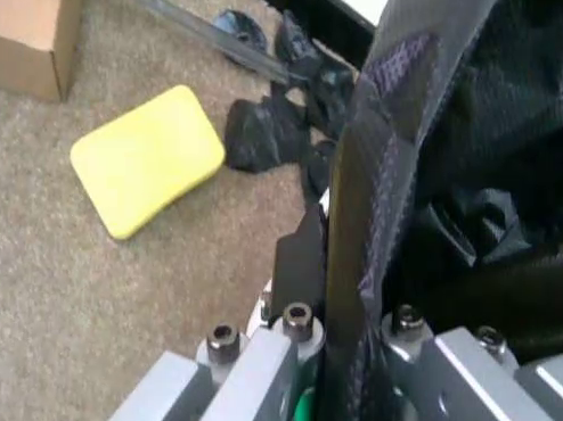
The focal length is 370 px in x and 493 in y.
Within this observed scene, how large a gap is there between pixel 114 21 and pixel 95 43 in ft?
0.091

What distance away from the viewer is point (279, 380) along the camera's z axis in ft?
0.256

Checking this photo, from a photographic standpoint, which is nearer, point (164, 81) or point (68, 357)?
point (68, 357)

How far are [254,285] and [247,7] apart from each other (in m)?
0.246

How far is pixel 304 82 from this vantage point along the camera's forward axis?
0.437 meters

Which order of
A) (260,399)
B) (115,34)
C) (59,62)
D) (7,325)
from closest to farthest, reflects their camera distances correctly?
(260,399) < (7,325) < (59,62) < (115,34)

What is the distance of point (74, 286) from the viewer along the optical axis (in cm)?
29.0

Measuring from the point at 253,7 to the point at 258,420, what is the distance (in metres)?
0.425

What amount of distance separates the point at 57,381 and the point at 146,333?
0.064 meters

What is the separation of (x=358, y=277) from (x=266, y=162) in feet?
1.016

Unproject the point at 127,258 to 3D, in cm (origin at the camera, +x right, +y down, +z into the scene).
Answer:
(-12.7, 3.0, 31.1)

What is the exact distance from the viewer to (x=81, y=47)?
35.0 centimetres

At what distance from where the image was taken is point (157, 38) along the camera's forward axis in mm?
383

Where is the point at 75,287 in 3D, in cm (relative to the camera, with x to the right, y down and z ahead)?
(-15.8, 4.5, 29.0)

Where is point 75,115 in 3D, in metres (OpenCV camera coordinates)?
(-0.178, -0.062, 0.330)

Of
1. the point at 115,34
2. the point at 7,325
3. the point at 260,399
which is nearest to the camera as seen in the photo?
the point at 260,399

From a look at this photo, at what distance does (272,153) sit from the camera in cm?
39.6

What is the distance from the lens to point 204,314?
1.060ft

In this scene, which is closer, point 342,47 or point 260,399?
point 260,399

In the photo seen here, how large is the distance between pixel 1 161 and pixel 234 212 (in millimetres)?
187

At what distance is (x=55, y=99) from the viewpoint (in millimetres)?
322

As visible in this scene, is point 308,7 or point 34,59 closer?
point 34,59

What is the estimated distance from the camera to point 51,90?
1.031ft
